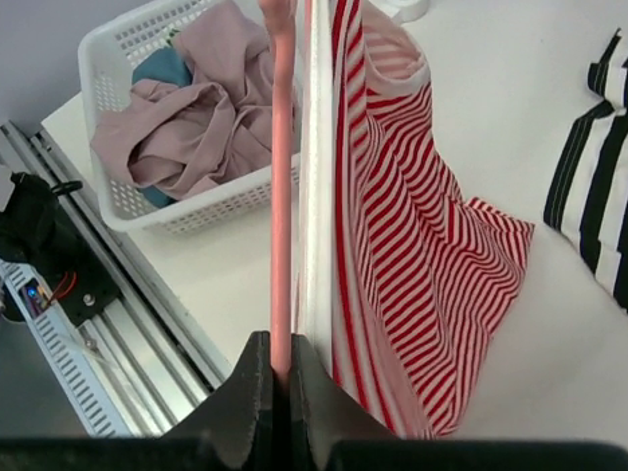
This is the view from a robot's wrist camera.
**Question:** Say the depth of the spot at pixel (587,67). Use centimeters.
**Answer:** 66.0 centimeters

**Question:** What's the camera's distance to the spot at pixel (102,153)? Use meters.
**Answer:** 0.575 meters

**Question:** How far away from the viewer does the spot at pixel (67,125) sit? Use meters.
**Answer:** 0.795 meters

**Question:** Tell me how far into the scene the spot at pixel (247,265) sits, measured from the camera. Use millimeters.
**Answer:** 613 millimeters

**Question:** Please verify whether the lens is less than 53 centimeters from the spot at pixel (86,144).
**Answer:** no

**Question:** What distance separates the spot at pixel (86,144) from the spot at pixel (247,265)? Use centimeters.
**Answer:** 34.3 centimeters

